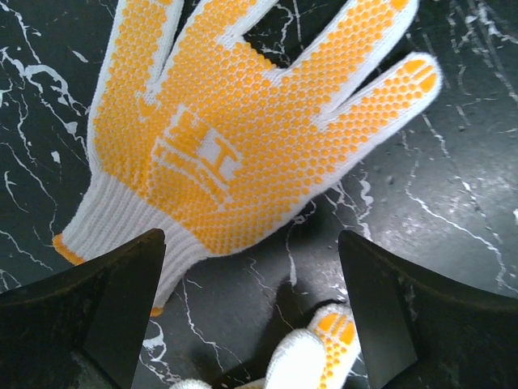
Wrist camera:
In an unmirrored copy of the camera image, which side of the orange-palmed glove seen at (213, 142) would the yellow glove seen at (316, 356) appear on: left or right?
right
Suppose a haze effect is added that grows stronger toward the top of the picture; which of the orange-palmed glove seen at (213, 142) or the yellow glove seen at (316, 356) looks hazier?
the orange-palmed glove
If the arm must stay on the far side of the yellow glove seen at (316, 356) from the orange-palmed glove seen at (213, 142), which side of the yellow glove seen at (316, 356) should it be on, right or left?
right
